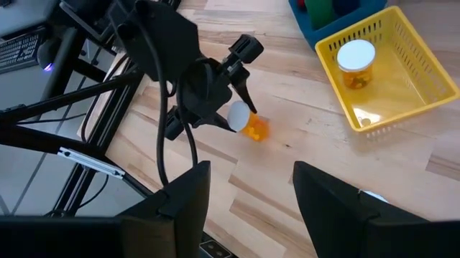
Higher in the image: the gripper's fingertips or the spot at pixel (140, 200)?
the gripper's fingertips
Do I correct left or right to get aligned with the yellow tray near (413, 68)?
right
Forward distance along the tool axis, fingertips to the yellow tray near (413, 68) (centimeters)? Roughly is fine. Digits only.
23
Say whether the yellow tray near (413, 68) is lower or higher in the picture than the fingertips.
higher
